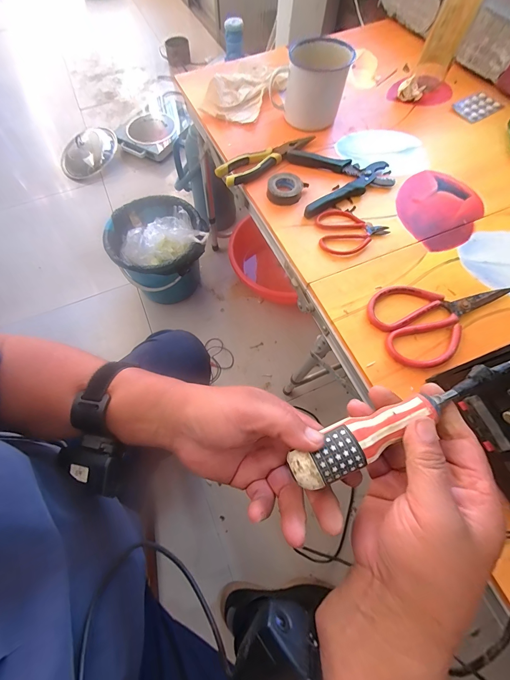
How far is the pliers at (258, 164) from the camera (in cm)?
50.0
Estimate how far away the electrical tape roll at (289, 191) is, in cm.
46.9
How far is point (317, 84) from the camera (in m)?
0.481
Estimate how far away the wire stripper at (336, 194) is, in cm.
47.5
